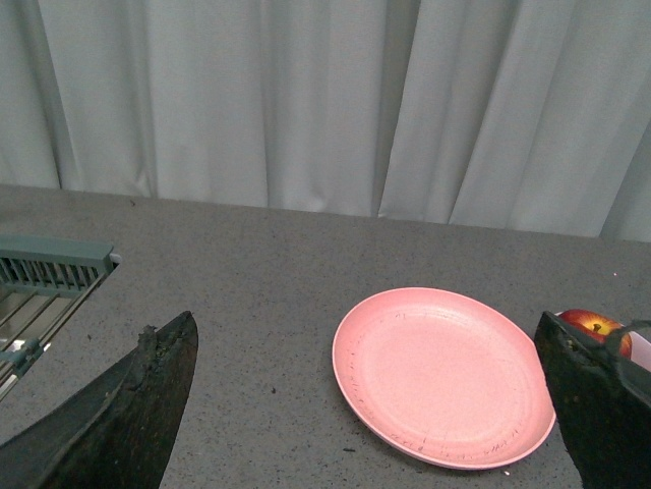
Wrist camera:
i need the depth for the spot at pixel [634, 438]
~0.071 m

How far off is the spot at pixel [84, 462] from whoever took this picture?
~0.060 m

Which one is closer up, the spot at pixel [627, 374] or the spot at pixel [303, 43]?
The spot at pixel [627, 374]

What's the z-distance of the spot at pixel [47, 32] from the camera?
~0.606 m

Which one is farther, camera-wise: the spot at pixel [438, 341] or the spot at pixel [125, 156]?
The spot at pixel [125, 156]

